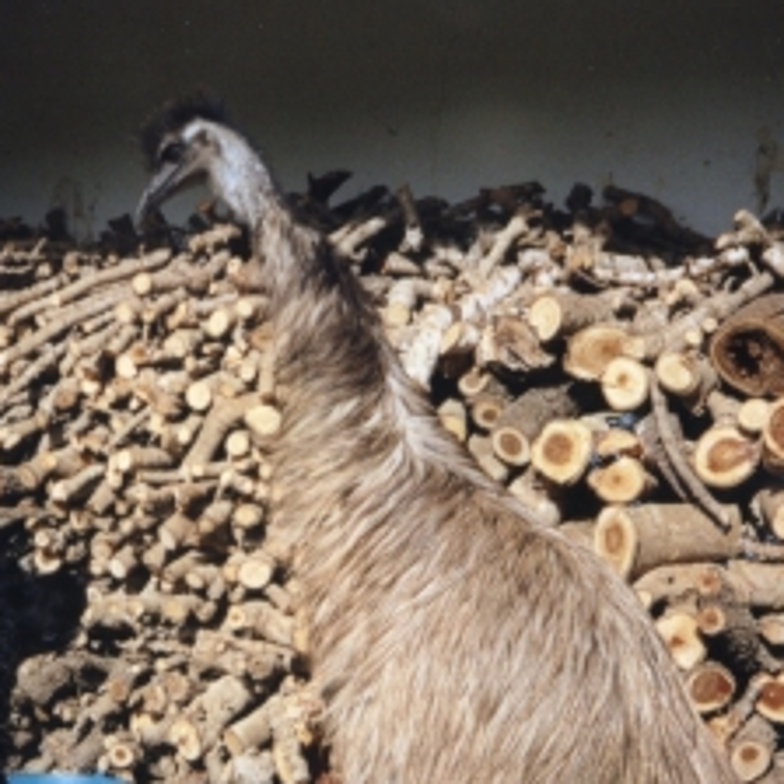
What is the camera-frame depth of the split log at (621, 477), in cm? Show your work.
Opposite edges: (586, 480), (655, 480)
Physical size across the view: about 21.9 cm
Size in pixels = 655 - 586 = 69 px
Focal length: about 1530 px
Distance from the camera = focal length * physical size / size in pixels = 1530 * 21.9 / 69 = 485.6 cm
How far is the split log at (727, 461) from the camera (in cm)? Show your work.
Opposite edges: (692, 457), (761, 457)
Physical size across the view: about 21.5 cm
Size in pixels = 761 - 692 = 69 px
Distance from the camera = focal length * physical size / size in pixels = 1530 * 21.5 / 69 = 476.7 cm
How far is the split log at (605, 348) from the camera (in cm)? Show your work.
Opposite edges: (568, 376), (637, 336)
Physical size across the view: about 25.6 cm
Size in pixels = sqrt((637 - 568)^2 + (376 - 336)^2) = 80 px
Distance from the camera = focal length * physical size / size in pixels = 1530 * 25.6 / 80 = 489.6 cm
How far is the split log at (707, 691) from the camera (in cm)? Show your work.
Opposite edges: (708, 660), (708, 716)
Physical size across the view: about 17.2 cm
Size in pixels = 716 - 660 = 56 px
Distance from the camera = focal length * physical size / size in pixels = 1530 * 17.2 / 56 = 469.9 cm
